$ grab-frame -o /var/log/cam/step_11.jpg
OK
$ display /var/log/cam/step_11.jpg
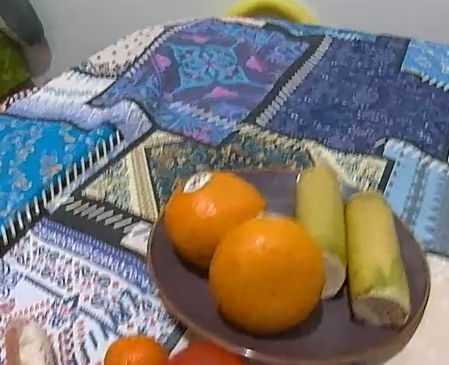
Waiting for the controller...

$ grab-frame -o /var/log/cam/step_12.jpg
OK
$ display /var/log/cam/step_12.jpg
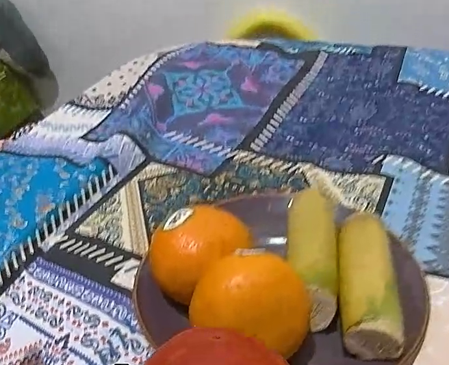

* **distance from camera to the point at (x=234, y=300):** 18.5cm
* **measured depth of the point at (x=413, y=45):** 115.5cm
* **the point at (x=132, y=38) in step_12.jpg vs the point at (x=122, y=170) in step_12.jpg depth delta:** 99.7cm
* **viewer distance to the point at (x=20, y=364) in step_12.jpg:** 23.7cm
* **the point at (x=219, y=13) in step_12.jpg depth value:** 128.0cm
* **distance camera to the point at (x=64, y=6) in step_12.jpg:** 136.2cm
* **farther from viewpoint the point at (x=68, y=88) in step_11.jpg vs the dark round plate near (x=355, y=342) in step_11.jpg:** The point at (x=68, y=88) in step_11.jpg
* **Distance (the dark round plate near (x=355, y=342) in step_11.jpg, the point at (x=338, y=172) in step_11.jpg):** 19.2cm
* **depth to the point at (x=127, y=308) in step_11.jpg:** 24.9cm
